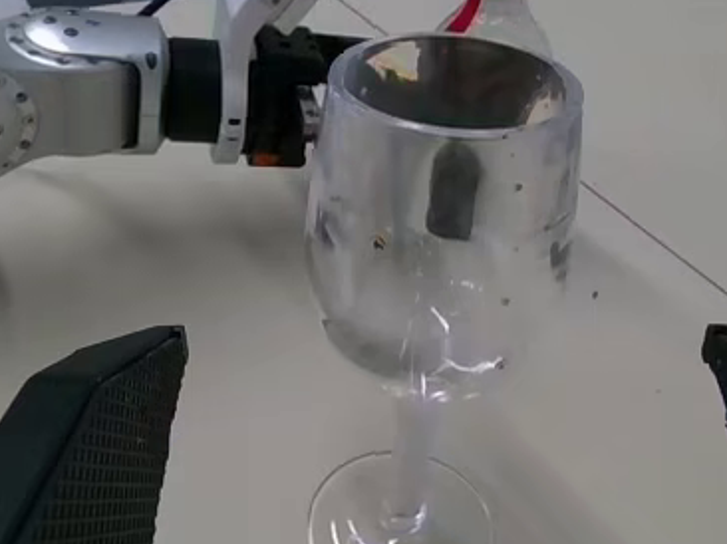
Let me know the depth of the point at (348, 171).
17.2 cm
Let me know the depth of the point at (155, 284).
37.5 cm
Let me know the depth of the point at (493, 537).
28.0 cm
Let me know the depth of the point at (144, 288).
37.2 cm
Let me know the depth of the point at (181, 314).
35.9 cm
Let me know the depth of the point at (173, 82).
34.9 cm
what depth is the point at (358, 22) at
64.8 cm
